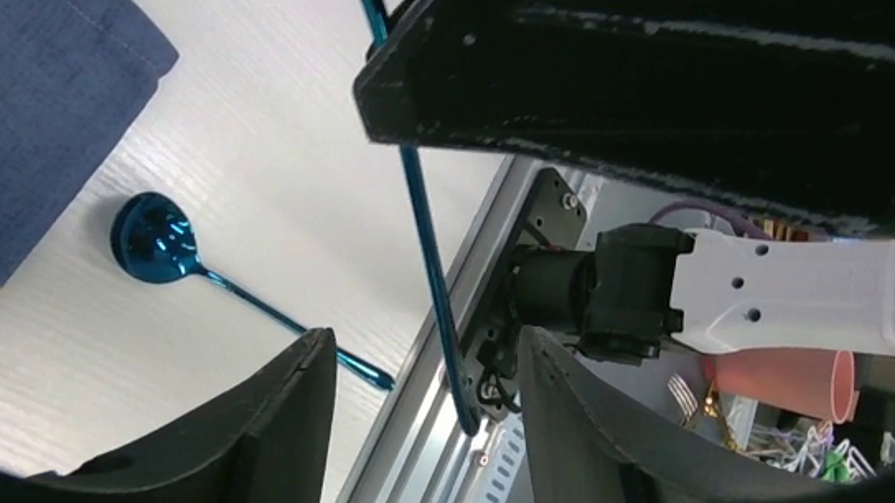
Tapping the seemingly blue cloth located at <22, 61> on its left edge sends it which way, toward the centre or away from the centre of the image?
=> toward the centre
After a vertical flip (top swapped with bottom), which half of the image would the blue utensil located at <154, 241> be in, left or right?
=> left
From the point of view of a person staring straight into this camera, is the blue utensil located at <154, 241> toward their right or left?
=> right
